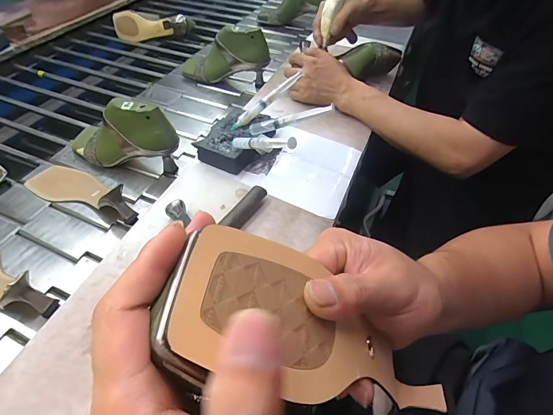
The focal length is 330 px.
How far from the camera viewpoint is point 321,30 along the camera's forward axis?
67.4cm

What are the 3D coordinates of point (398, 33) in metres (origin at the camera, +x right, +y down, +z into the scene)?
(0.340, -0.487, 0.938)

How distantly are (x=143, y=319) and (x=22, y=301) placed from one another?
0.378 metres

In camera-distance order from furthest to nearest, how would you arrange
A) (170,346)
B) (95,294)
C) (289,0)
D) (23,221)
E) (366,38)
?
(289,0)
(366,38)
(23,221)
(95,294)
(170,346)

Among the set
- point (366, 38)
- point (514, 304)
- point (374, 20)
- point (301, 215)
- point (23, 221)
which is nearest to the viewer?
point (514, 304)

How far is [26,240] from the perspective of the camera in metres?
0.501

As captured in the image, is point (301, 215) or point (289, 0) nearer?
point (301, 215)

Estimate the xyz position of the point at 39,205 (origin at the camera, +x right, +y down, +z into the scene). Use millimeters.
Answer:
(-397, -4, 549)

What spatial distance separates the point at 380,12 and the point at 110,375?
834 mm

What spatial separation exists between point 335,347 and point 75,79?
953mm

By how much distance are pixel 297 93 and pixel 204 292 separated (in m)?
0.593

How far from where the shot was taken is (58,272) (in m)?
0.467

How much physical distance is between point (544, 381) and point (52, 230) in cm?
63.0

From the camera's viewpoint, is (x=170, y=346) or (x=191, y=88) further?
(x=191, y=88)

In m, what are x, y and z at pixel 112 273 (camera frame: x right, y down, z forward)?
(-0.201, 0.080, 0.404)

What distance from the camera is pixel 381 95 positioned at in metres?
0.615

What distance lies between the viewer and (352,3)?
66.7 cm

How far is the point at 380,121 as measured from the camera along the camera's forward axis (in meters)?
0.592

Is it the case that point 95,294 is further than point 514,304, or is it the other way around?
point 95,294

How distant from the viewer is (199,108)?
773 millimetres

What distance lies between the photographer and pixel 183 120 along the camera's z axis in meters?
0.738

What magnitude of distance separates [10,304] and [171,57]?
79.3 centimetres

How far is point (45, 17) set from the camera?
3.420ft
